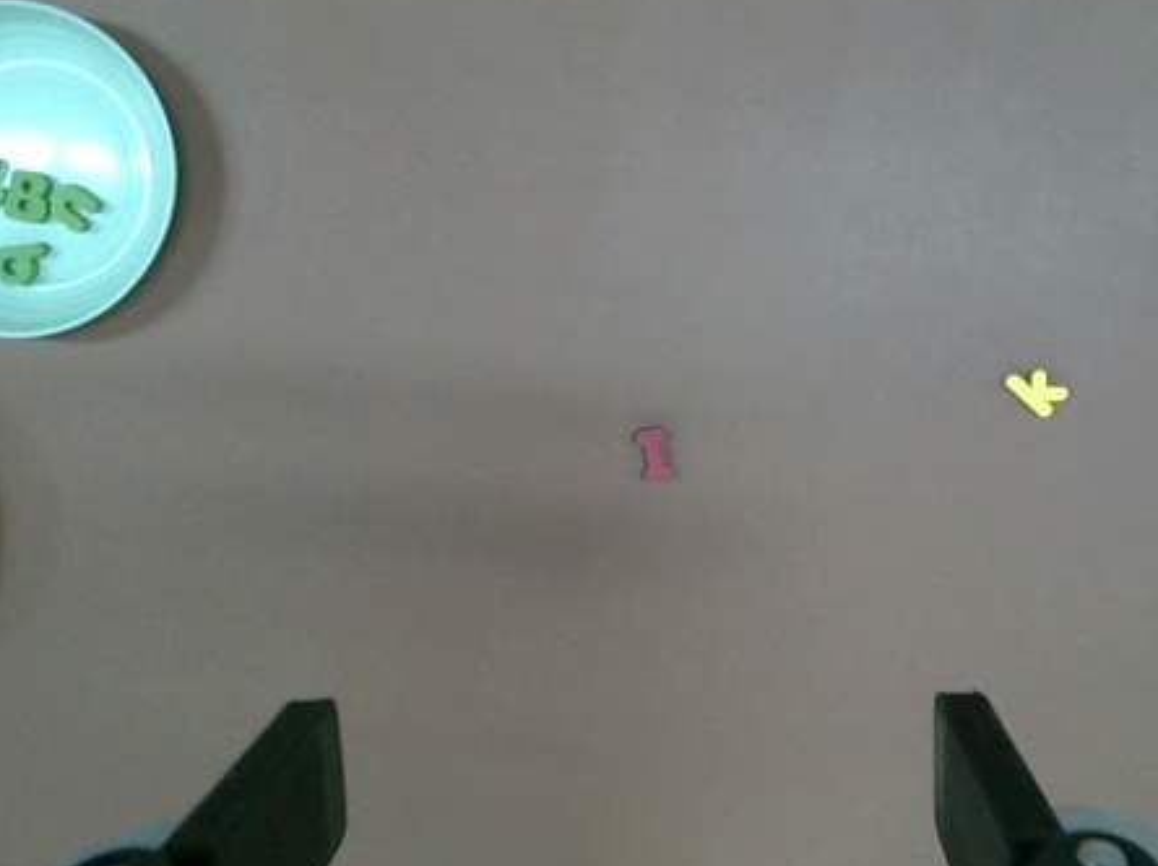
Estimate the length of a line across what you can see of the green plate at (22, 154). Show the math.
Real size ≈ 19.8 cm
Edge pixels: (23, 1), (23, 336)
Size in the image = 336 - 1 = 335 px
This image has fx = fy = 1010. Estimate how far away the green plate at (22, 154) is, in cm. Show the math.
Distance from the camera = focal length · real size / size in the image = 1010 · 19.8 / 335 = 59.7 cm
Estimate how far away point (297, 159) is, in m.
0.611
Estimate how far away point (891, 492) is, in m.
0.614
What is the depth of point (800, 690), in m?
0.624
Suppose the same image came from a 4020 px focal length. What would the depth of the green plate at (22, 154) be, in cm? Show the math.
Distance from the camera = focal length · real size / size in the image = 4020 · 19.8 / 335 = 237.6 cm
